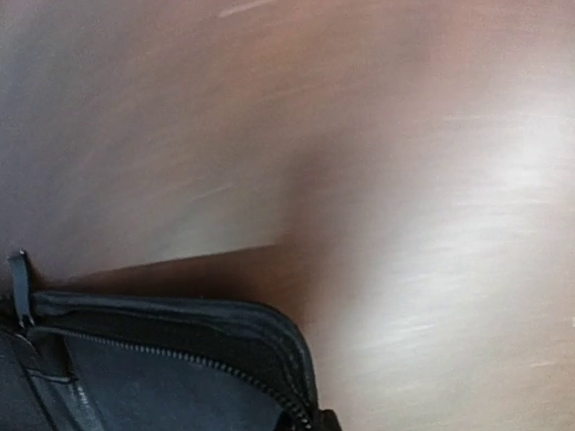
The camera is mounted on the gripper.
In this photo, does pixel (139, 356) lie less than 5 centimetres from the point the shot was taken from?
No.

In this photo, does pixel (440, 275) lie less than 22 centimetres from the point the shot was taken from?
Yes.

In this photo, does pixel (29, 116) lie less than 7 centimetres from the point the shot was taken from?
No.

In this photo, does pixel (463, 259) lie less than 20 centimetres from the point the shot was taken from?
Yes.

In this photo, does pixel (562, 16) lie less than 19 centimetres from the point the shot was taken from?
Yes.

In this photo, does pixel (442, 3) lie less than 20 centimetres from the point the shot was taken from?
Yes.

